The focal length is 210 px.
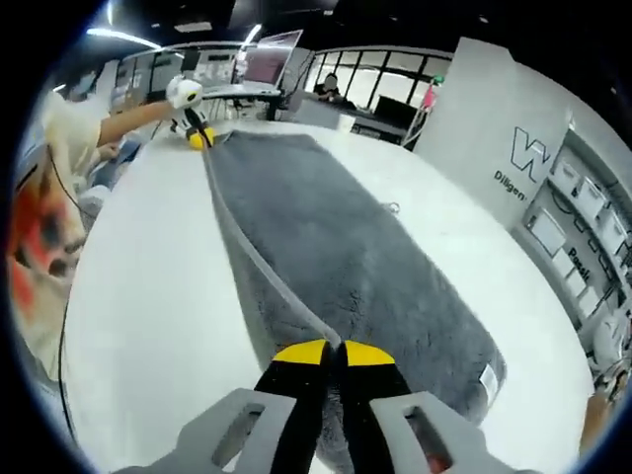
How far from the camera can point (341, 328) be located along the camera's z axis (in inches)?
6.65

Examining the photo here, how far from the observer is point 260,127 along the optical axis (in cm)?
59.9

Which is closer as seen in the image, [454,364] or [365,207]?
[454,364]

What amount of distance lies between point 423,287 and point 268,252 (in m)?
0.191

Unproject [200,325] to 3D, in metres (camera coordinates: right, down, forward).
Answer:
(-0.107, 0.066, 0.143)

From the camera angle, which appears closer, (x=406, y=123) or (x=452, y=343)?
(x=452, y=343)

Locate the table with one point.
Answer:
(148,286)

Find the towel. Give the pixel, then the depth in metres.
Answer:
[346, 247], 0.252 metres

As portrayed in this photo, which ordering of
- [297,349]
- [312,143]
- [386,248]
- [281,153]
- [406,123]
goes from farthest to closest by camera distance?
[406,123] > [312,143] > [281,153] > [386,248] > [297,349]

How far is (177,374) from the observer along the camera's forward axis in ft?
0.345

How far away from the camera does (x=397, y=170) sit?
61.9 centimetres

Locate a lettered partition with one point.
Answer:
(523, 163)

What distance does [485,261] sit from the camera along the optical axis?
0.373 m

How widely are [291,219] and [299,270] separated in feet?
0.274

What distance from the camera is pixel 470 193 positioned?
6.778 feet

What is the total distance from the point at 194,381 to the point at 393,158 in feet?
2.783

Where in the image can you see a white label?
[487,378]

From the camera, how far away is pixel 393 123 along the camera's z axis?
2511 millimetres

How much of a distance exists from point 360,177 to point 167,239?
0.409 m

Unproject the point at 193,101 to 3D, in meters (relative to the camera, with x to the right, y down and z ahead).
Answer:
(-0.301, -0.325, 0.308)

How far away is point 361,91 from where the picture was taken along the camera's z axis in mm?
3802
